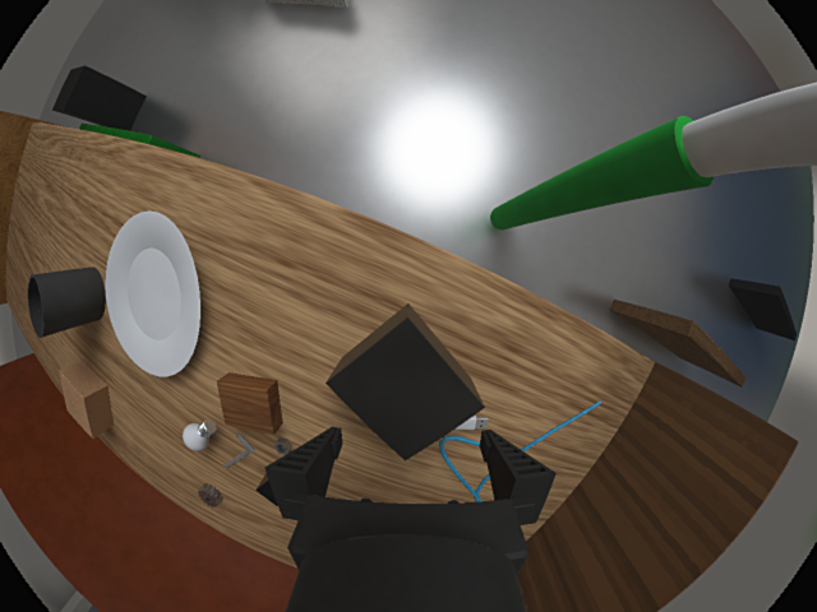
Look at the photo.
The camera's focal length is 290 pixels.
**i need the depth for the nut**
257 mm

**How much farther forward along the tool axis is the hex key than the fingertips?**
86 mm

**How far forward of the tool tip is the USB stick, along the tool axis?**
88 mm

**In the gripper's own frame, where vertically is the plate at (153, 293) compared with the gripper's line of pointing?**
up: 73 mm

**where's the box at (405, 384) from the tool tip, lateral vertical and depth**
left: 5 mm; up: 16 mm; forward: 40 mm

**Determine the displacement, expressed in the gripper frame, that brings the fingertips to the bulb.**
left: 232 mm; down: 79 mm; forward: 65 mm

